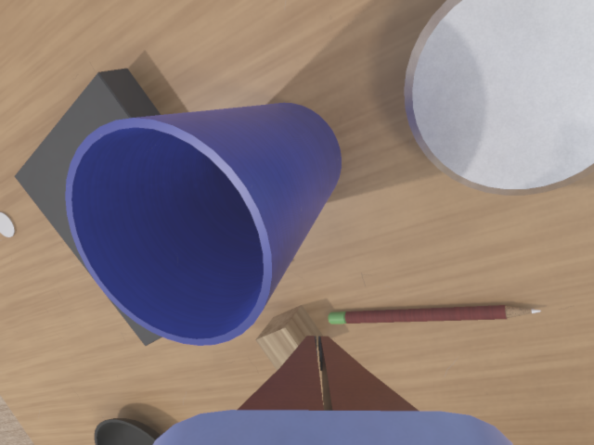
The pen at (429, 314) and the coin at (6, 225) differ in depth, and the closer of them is the pen.
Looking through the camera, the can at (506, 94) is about 17.1 centimetres away.
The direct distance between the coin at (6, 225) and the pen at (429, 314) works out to 34.0 centimetres.
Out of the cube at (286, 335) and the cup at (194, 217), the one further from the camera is the cube.
